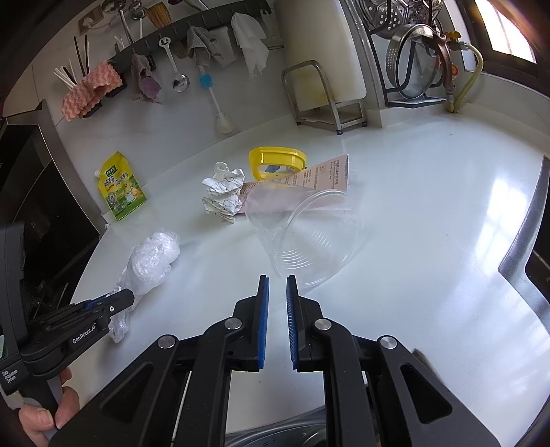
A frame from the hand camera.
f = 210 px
(1) If you stood beside the camera facing the same way as the lens, which side is the bag seen at (155, 254) on, right or left?
A. right
B. left
Solution: B
(2) Drag the bag seen at (155, 254) horizontally toward the nearest side edge of the frame. Which of its sides is at the front, left or right?
A. right
B. left
Solution: B
